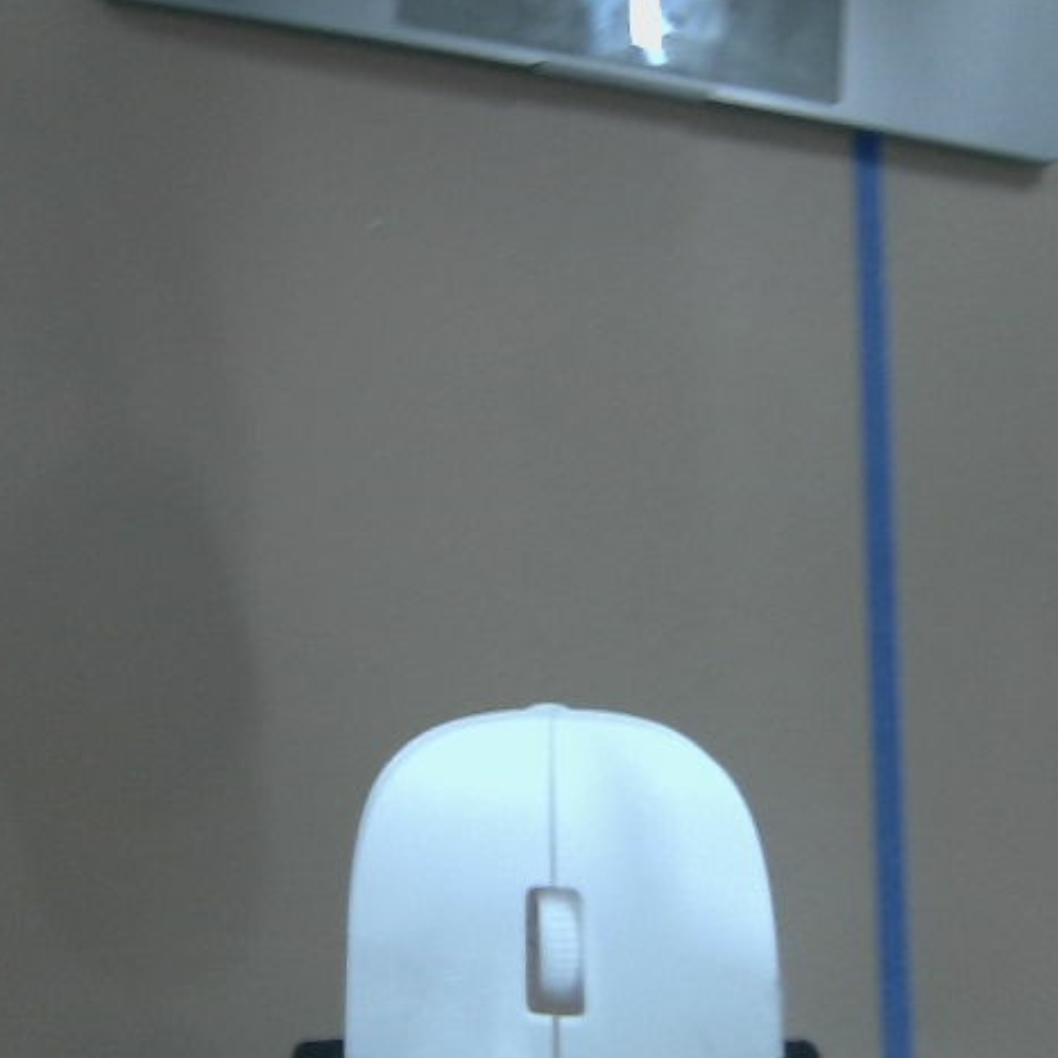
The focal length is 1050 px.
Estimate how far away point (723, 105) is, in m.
0.318
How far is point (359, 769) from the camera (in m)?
0.281
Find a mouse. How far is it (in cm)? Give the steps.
Position in the image: (608, 814)
Edge pixels: (352, 881), (766, 881)
Apparent size = 766 - 352 = 414 px
Real size ~ 4.6 cm
Depth = focal length * real size / apparent size = 1050 * 4.6 / 414 = 11.7 cm
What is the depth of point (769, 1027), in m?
0.109
